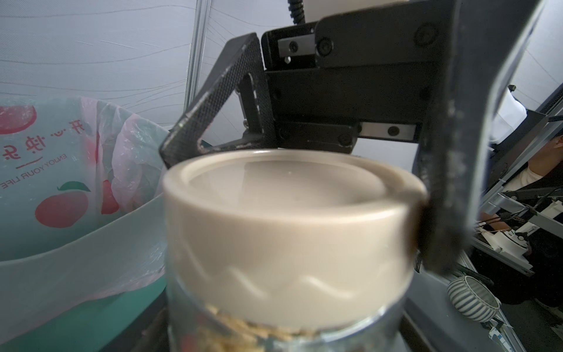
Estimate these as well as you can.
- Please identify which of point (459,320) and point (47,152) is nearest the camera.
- point (47,152)
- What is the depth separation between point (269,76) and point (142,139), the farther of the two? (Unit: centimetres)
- 16.2 cm
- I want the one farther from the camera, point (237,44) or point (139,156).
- point (139,156)
